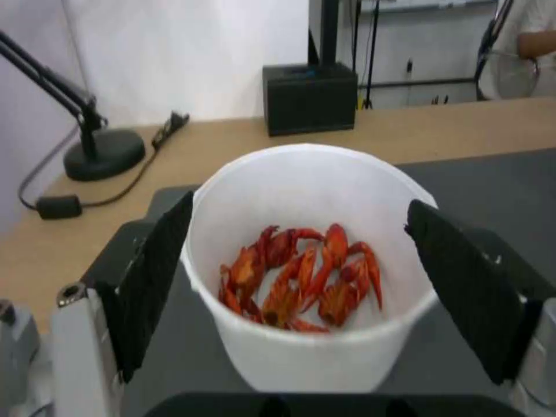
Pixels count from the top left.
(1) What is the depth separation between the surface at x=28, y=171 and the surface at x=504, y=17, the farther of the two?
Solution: It's 117.0 centimetres farther away.
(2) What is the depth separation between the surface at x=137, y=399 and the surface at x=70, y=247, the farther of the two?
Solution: It's 15.1 centimetres farther away.
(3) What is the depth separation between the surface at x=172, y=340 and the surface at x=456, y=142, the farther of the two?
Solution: It's 31.6 centimetres farther away.
